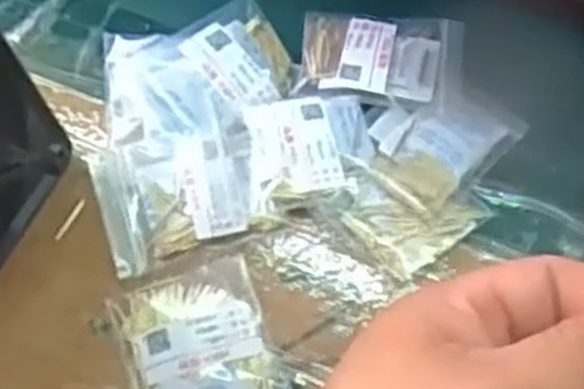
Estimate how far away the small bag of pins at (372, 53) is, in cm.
34.0
